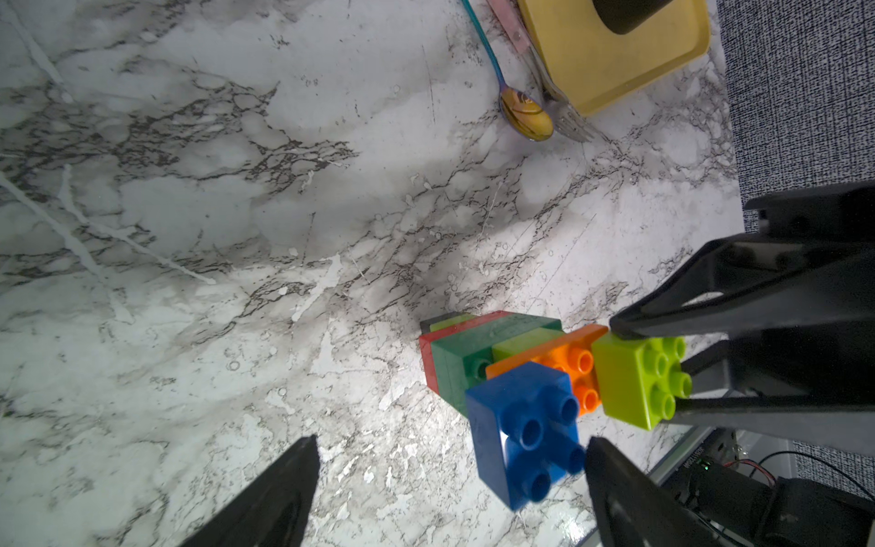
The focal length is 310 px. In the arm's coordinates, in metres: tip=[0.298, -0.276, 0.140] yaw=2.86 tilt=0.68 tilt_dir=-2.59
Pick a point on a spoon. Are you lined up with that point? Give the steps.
Spoon: pixel (524, 112)
Spot straight below the gripper: (358, 361)
Gap right in the image ≈ 0.127 m
Gap up in the image ≈ 0.178 m
Image right, in the arm's axes = (cos(yaw), sin(yaw)) = (cos(2.86), sin(2.86)) = (-0.961, 0.278)
Image up, in the arm's axes = (-sin(yaw), cos(yaw)) = (-0.278, -0.961)
Move = gap right × image right + gap up × image up = 0.127 × (-0.961, 0.278) + 0.178 × (-0.278, -0.961) = (-0.172, -0.136) m
Target = tip + move = (0.298, -0.276) + (-0.172, -0.136) = (0.126, -0.412) m
Distance to move = √((-0.172)² + (-0.136)²) = 0.219 m
Lined up (within 0.02 m)? 0.219 ≥ 0.02, so no
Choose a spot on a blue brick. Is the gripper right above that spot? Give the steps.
Blue brick: pixel (533, 395)
Spot straight below the gripper: (358, 361)
Gap right in the image ≈ 0.018 m
Gap up in the image ≈ 0.019 m (measured in the arm's xy plane; from this camera angle, the point appears below the landing spot)
Image right, in the arm's axes = (cos(yaw), sin(yaw)) = (cos(2.86), sin(2.86)) = (-0.961, 0.278)
Image up, in the arm's axes = (-sin(yaw), cos(yaw)) = (-0.278, -0.961)
Move = gap right × image right + gap up × image up = 0.018 × (-0.961, 0.278) + 0.019 × (-0.278, -0.961) = (-0.023, -0.013) m
Target = tip + move = (0.298, -0.276) + (-0.023, -0.013) = (0.275, -0.289) m
Distance to move = √((-0.023)² + (-0.013)²) = 0.026 m
Lined up (within 0.02 m)? 0.026 ≥ 0.02, so no
